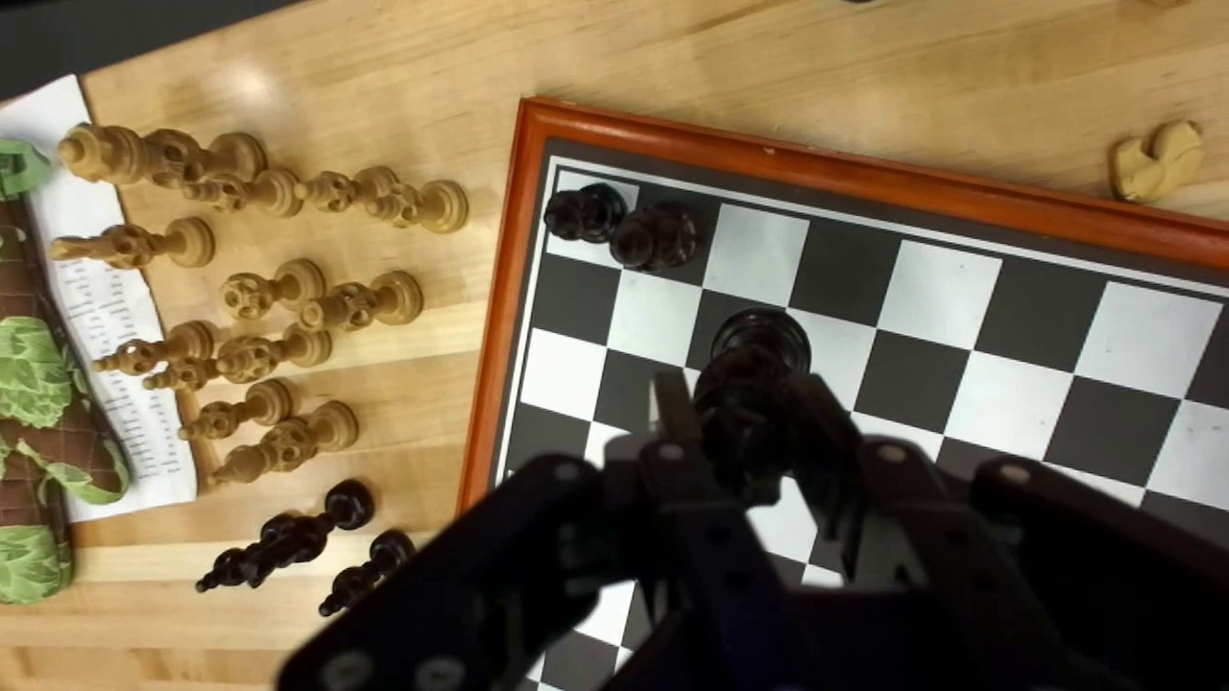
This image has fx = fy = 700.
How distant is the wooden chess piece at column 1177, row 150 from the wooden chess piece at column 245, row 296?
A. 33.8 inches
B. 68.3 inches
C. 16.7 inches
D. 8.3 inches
C. 16.7 inches
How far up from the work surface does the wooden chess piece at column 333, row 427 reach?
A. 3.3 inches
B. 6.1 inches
A. 3.3 inches
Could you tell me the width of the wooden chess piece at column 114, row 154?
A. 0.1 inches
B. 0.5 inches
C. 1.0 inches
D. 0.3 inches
C. 1.0 inches
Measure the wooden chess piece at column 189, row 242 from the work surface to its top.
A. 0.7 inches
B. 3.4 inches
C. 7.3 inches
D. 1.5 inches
B. 3.4 inches
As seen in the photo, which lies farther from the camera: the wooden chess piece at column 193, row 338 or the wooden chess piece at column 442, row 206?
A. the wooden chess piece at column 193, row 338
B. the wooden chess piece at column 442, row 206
A. the wooden chess piece at column 193, row 338
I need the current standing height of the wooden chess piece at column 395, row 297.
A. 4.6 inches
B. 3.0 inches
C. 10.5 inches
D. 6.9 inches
B. 3.0 inches
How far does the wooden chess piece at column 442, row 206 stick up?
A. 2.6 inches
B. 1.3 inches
A. 2.6 inches
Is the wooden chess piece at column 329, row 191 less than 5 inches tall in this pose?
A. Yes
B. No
A. Yes
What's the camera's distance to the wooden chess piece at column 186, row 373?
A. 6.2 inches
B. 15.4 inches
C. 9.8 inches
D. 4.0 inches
B. 15.4 inches
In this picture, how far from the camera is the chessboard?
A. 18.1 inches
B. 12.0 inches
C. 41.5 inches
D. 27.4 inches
B. 12.0 inches
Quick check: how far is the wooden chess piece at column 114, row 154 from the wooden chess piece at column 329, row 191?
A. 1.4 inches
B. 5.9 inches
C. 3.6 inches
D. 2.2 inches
C. 3.6 inches
